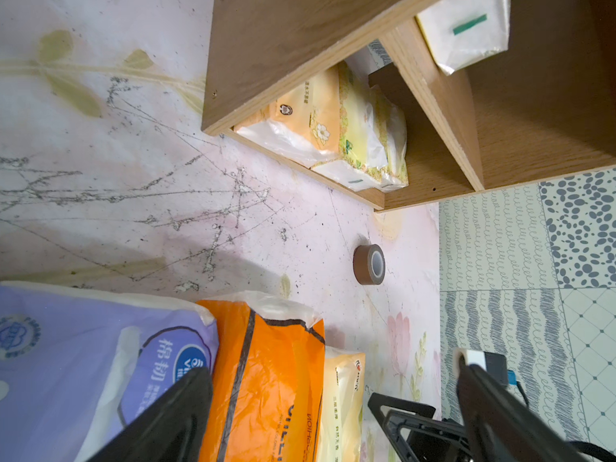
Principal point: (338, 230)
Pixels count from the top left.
In cm, what are the coordinates of the orange pack in a camera-aligned frame (x right, y down, z forward) whose origin is the gripper's fingertip point?

(-4.3, 6.5, 6.3)

in camera coordinates (x right, y down, z forward), what is the position of the tape roll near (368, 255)? use cm.

(4.8, 3.7, 39.1)

